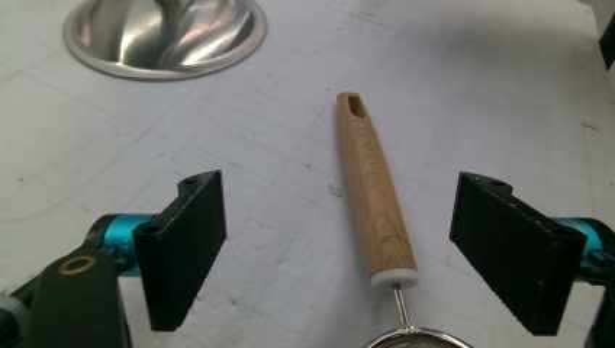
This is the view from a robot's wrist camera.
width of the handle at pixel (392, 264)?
I'd estimate 2 cm.
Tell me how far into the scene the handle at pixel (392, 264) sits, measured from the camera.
13 cm.
